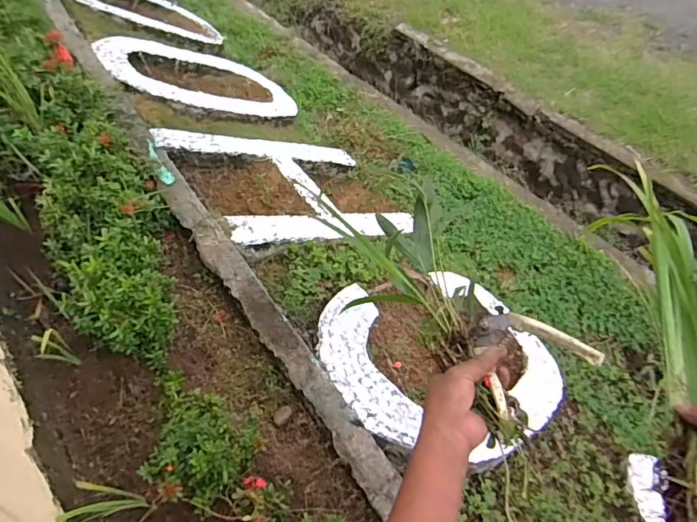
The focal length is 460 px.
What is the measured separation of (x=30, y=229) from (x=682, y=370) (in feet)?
6.642

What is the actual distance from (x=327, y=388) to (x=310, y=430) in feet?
0.408

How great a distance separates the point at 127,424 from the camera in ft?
4.517

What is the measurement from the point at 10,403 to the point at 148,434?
1.189 ft

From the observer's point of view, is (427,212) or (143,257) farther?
(143,257)

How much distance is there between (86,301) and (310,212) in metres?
1.131

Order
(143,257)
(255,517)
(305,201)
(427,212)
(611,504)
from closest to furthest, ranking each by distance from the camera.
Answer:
(427,212), (255,517), (143,257), (611,504), (305,201)

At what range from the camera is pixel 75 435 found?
4.427 ft

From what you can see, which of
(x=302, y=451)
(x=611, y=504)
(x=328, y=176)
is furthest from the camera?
(x=328, y=176)

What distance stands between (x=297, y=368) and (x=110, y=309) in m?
0.551

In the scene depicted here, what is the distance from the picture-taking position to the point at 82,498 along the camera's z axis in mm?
1185

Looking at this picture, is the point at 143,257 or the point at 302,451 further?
the point at 143,257

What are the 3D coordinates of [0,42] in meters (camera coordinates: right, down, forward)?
(-1.360, -0.853, 1.835)

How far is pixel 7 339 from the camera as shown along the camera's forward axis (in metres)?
1.392

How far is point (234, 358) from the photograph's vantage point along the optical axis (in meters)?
1.490

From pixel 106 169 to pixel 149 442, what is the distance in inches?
36.48

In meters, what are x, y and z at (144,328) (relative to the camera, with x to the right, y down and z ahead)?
(-0.608, 0.201, 1.390)

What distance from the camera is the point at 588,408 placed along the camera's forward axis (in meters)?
2.208

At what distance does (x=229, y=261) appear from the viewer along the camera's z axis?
61.76 inches

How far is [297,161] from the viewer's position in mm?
2661

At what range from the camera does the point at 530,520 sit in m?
1.470

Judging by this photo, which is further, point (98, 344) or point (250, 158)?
point (250, 158)

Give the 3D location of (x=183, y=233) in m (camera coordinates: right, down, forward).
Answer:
(-0.607, -0.100, 1.717)
